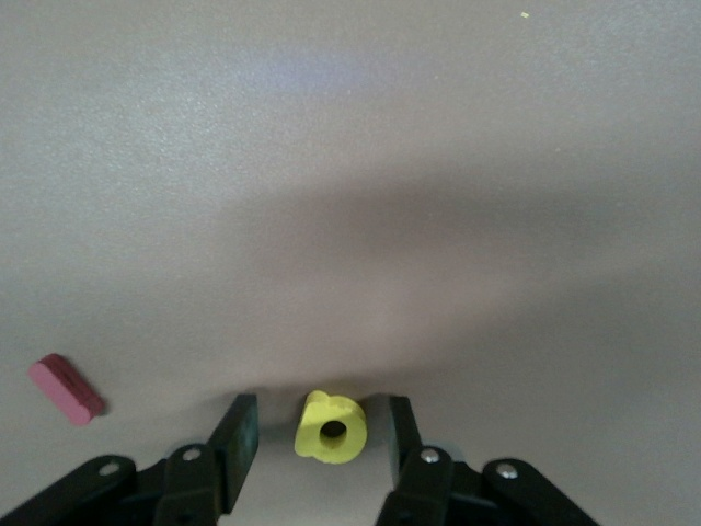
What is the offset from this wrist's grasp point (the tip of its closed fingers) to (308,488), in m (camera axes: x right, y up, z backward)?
(-0.007, -0.030, -0.005)

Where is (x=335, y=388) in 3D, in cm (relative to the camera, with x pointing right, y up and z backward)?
(-0.7, -4.6, -15.9)

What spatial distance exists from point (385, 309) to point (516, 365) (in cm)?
5.4

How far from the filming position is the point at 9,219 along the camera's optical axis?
0.477 ft

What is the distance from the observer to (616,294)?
0.498 feet

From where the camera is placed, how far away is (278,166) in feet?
0.465

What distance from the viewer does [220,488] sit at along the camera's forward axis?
120 millimetres

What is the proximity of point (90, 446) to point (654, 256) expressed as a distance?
223mm

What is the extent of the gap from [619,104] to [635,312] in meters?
0.074

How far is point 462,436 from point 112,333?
13.8 centimetres

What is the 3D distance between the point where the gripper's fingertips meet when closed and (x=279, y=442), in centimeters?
2.0

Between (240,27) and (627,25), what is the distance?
0.122 meters

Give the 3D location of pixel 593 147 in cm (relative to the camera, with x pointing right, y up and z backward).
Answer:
(8.0, 3.9, -14.1)

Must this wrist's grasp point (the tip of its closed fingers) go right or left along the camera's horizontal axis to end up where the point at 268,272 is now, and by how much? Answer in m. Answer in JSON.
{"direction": "left", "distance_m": 0.019}

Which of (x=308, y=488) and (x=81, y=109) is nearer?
(x=81, y=109)

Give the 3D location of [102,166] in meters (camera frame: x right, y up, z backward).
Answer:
(-0.084, 0.033, -0.141)

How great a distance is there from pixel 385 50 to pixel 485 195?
0.057 m

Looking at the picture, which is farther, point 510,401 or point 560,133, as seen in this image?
point 510,401

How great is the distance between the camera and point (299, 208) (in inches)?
5.70

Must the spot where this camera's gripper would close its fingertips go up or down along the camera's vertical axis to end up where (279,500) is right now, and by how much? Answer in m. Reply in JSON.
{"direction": "down", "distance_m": 0.035}

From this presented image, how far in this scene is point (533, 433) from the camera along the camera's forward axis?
164mm

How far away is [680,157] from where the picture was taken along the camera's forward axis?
142 mm

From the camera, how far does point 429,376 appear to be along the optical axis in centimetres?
15.8

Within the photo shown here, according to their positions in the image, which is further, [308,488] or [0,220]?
[308,488]

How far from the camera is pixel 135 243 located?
0.147 meters
